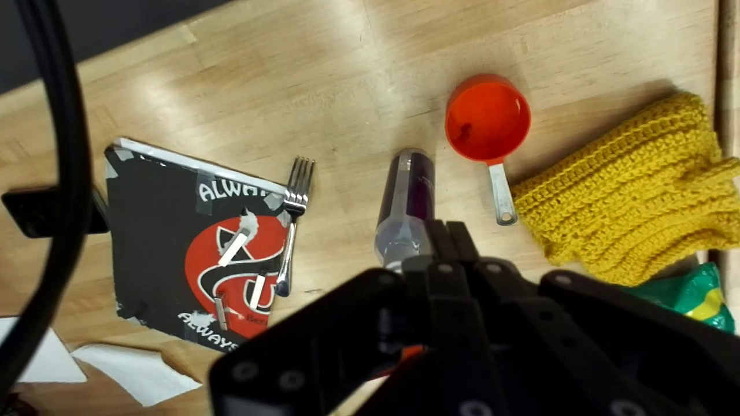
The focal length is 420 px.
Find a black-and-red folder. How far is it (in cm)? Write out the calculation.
Pixel: (156, 231)
Edges: (109, 225), (276, 275)
Apparent span = sqrt((276 - 109)**2 + (275 - 225)**2) = 174 px
Real span ~ 22.2 cm
Distance from the camera = focal length * real span / apparent span = 420 * 22.2 / 174 = 53.6 cm
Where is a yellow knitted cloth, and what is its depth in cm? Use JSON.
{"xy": [635, 190], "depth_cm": 37.4}
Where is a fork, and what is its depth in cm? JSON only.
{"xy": [296, 214], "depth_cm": 48.1}
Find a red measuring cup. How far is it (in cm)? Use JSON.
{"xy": [489, 119], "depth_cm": 40.3}
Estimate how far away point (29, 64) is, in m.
0.458
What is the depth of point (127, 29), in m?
0.412
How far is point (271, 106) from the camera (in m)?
0.431
